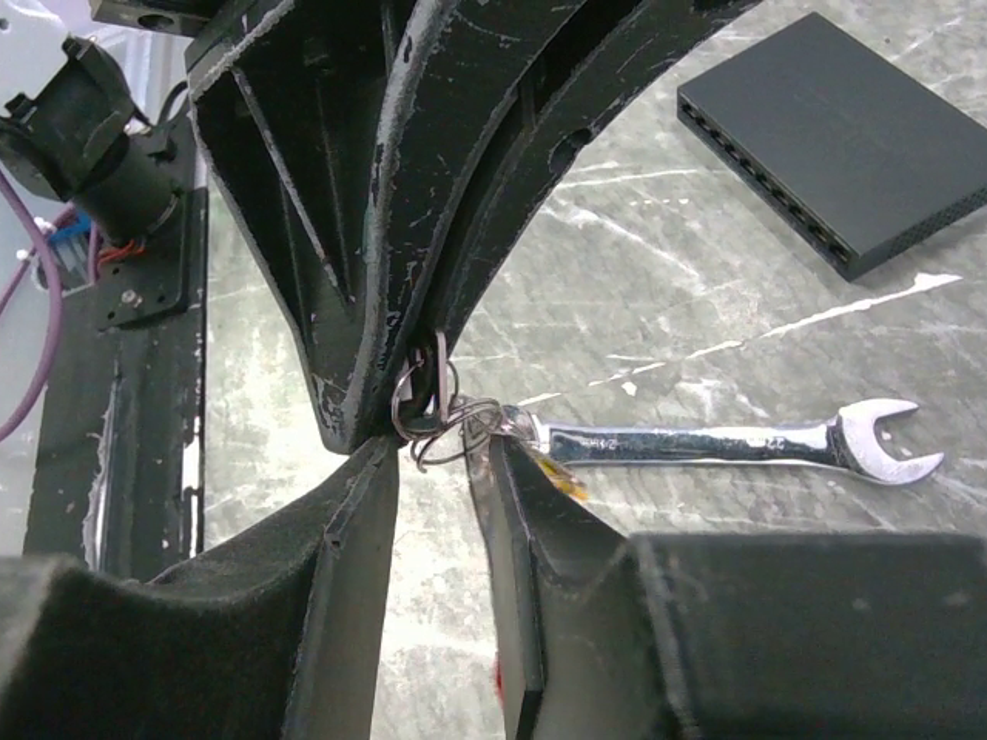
Moving the black box near (x=864, y=158) the greatest distance sideways to touch a side border, which border, left or right, would it touch?
[a] right
[b] left
Answer:
b
Where would you grab the black box near (x=864, y=158), its right or left side, to pull it in toward the middle of the image?
[a] left
[b] right
Answer:
a
